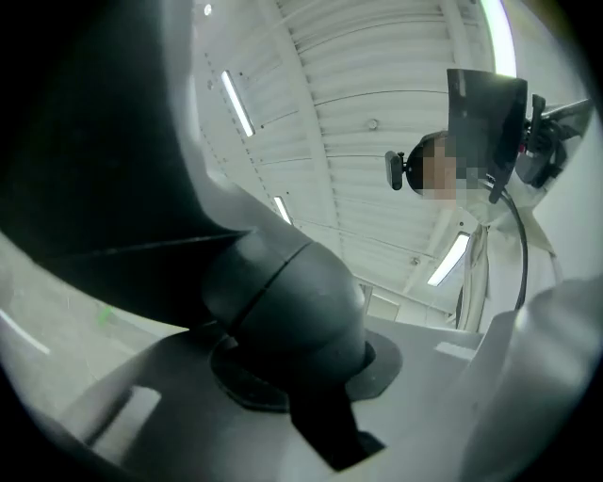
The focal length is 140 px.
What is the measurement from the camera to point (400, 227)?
1.928 meters

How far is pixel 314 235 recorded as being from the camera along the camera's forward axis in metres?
3.602

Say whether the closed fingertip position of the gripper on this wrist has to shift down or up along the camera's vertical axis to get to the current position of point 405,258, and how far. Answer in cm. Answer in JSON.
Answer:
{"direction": "down", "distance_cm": 29.2}

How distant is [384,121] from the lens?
1145 millimetres

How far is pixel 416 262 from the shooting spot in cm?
205.0

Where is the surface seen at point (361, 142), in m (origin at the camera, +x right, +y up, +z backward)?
(0.753, 1.206, -1.482)

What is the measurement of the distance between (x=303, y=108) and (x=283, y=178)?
1449 millimetres

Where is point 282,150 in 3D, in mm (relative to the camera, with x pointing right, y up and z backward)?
(-332, 1610, -2293)

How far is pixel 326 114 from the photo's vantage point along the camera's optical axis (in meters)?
1.446

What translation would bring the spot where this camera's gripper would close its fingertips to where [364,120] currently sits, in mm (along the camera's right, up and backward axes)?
(721, 1430, -1152)

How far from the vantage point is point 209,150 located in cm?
368.2

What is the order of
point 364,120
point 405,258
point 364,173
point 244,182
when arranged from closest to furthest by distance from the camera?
point 364,120 → point 364,173 → point 405,258 → point 244,182

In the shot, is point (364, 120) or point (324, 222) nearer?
point (364, 120)

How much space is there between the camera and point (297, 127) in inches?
70.85

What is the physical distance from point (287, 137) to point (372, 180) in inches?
58.99

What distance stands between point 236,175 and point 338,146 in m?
3.255

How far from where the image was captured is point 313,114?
59.92 inches

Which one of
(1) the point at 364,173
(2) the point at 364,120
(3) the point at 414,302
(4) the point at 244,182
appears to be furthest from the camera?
(4) the point at 244,182

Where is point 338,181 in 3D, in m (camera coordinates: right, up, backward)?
(0.600, 0.921, -2.103)

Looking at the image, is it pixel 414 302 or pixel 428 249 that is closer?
pixel 428 249

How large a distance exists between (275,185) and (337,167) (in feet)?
5.428

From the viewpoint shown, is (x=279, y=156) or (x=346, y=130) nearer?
(x=346, y=130)

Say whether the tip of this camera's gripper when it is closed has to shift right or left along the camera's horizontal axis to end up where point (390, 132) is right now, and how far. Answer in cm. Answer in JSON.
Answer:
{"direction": "right", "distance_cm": 98.6}

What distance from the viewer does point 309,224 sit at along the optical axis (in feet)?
11.151

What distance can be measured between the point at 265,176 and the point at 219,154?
6.640ft

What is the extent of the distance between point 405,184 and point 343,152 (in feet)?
3.047

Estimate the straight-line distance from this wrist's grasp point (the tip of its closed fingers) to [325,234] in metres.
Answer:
3.230
